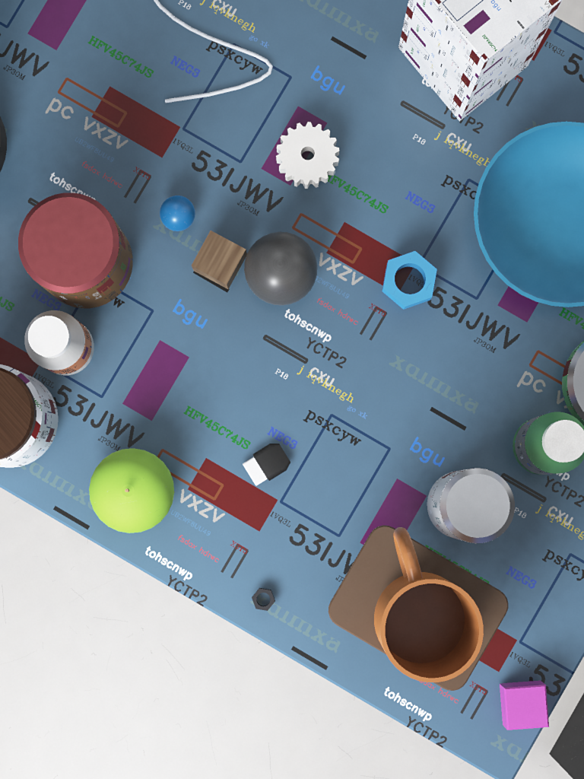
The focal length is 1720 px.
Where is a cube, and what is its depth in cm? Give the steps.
Location: (524, 705)
Opposite edges: (522, 681), (526, 728)
Span in the image = √((526 − 522)² + (728 − 681)²) = 47 px
True span ≈ 3.5 cm
Distance = focal length × true span ÷ span in the image = 1720 × 3.5 ÷ 47 = 128.1 cm
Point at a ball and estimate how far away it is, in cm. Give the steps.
Location: (280, 268)
Opposite edges: (244, 268), (316, 268)
Span in the image = 316 − 244 = 72 px
True span ≈ 5.5 cm
Distance = focal length × true span ÷ span in the image = 1720 × 5.5 ÷ 72 = 131.4 cm
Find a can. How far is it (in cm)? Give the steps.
Location: (75, 250)
Opposite edges: (41, 285), (111, 216)
Span in the image = √((111 − 41)² + (285 − 216)²) = 98 px
True span ≈ 7.1 cm
Distance = focal length × true span ÷ span in the image = 1720 × 7.1 ÷ 98 = 124.6 cm
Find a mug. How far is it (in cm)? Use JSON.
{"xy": [426, 621], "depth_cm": 126.7}
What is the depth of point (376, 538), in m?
1.275
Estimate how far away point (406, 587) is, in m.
1.166
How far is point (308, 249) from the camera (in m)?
1.319
